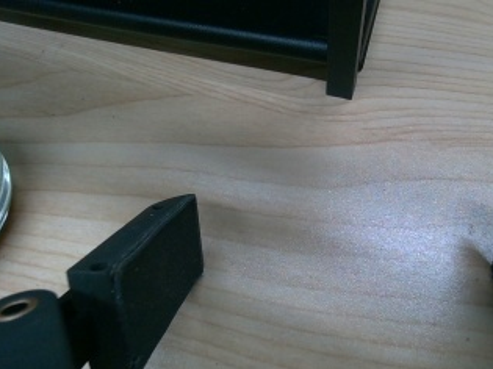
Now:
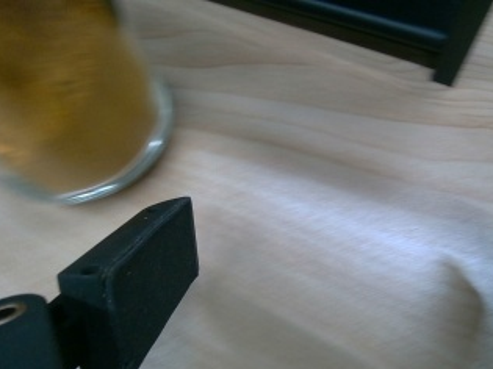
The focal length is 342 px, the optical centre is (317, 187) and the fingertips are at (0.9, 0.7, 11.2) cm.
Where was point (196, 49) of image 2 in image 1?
[56, 91]
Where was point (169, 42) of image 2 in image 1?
[24, 87]
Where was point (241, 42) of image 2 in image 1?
[111, 77]
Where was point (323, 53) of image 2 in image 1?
[207, 80]
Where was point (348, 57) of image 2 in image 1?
[235, 80]
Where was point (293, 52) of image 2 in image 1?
[171, 82]
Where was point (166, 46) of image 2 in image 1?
[20, 92]
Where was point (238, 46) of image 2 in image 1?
[107, 81]
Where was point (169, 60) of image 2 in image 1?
[23, 109]
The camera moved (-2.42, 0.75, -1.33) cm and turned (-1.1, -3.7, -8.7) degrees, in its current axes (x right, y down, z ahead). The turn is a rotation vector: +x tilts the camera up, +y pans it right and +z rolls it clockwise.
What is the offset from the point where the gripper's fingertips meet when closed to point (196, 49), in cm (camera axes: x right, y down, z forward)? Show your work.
In image 1: (56, 91)
Lens distortion: small
With the camera's turn undone = (56, 91) rotated by (1.1, 3.7, 8.7) degrees = (105, 53)
Parallax in x = 105 - 196 = -91 px
Pixels from centre = 105 - 317 = -212 px
Depth = (focal length * move right - pixels from centre * move ahead) / parallax = (342 * (-2.42) - (-212) * (-1.33)) / (-91) = (-827.64 - 281.96) / (-91) = -1109.6 / (-91) = 12.2 cm
Right of the camera = (x - centre x) * depth / focal length = (196 - 317) * 12.2 / 342 = -4.3 cm
Down from the camera = (y - centre y) * depth / focal length = (49 - 187) * 12.2 / 342 = -4.9 cm
Offset = (right, down, depth) - fingertips = (-4.3, -4.9, 12.2) - (0.9, 0.7, 11.2) = (-5.2, -5.6, 1.0) cm
Is that point where the fingertips would close? no
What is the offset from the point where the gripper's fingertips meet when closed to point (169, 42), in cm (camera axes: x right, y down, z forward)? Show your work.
In image 1: (24, 87)
Lens distortion: small
With the camera's turn undone = (24, 87) rotated by (1.1, 3.7, 8.7) degrees = (76, 45)
Parallax in x = 76 - 169 = -93 px
Pixels from centre = 76 - 317 = -241 px
Depth = (focal length * move right - pixels from centre * move ahead) / parallax = (342 * (-2.42) - (-241) * (-1.33)) / (-93) = (-827.64 - 320.53) / (-93) = -1148.17 / (-93) = 12.3 cm
Right of the camera = (x - centre x) * depth / focal length = (169 - 317) * 12.3 / 342 = -5.3 cm
Down from the camera = (y - centre y) * depth / focal length = (42 - 187) * 12.3 / 342 = -5.2 cm
Offset = (right, down, depth) - fingertips = (-5.3, -5.2, 12.3) - (0.9, 0.7, 11.2) = (-6.2, -5.9, 1.1) cm
Is that point where the fingertips would close? no
